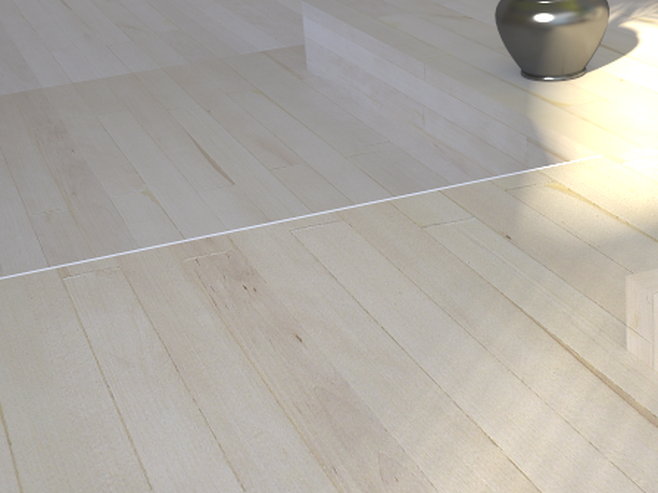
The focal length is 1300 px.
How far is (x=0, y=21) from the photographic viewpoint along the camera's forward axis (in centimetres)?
614

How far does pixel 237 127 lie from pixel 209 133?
0.10 m

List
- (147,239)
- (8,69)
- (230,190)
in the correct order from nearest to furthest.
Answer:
1. (147,239)
2. (230,190)
3. (8,69)

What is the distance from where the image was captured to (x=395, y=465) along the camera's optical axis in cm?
183

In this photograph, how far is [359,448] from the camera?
6.15 feet

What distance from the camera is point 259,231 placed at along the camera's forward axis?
266 centimetres

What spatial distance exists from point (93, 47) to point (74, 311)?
129 inches

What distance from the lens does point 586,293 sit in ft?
7.49

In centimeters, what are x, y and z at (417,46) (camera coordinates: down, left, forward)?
(-61, -27, 397)

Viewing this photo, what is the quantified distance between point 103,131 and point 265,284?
6.72 ft

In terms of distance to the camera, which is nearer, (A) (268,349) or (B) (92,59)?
(A) (268,349)

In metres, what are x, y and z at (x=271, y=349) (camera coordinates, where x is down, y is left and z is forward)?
(0.17, 0.10, 2.18)

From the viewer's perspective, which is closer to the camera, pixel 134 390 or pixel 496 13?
pixel 134 390

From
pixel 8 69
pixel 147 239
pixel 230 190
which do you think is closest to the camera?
pixel 147 239

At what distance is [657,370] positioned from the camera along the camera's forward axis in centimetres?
201

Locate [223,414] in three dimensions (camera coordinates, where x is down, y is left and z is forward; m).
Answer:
(0.25, 0.16, 1.99)

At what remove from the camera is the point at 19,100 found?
4.76 metres

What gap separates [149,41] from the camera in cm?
548

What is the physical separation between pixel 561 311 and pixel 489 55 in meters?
1.71

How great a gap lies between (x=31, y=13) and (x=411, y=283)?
14.3ft

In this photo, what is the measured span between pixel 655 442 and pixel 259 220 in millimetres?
1764

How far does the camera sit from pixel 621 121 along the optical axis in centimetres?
314

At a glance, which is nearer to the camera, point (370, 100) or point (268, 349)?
point (268, 349)
